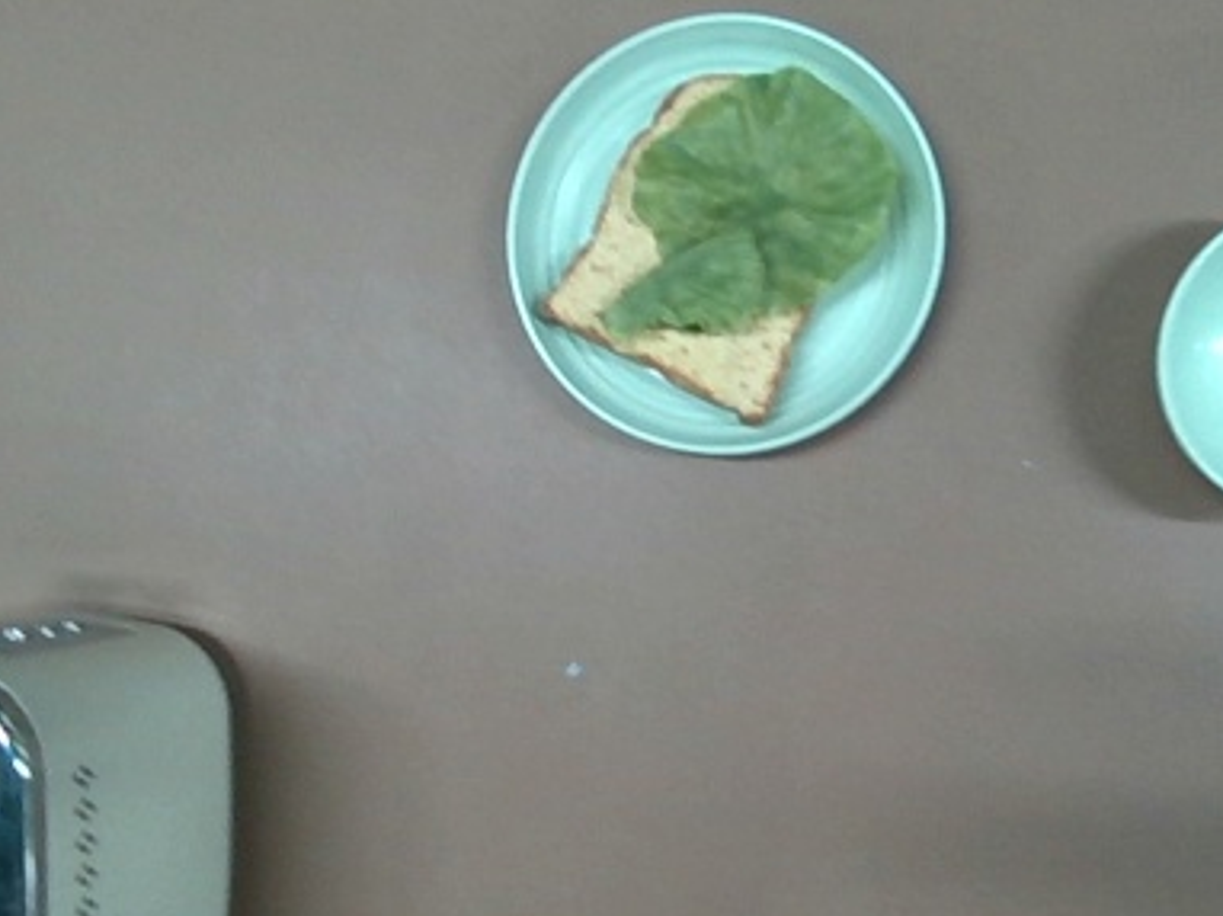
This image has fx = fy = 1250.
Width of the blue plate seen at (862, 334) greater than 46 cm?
No.
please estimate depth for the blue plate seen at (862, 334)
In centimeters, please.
57.0 cm, roughly.
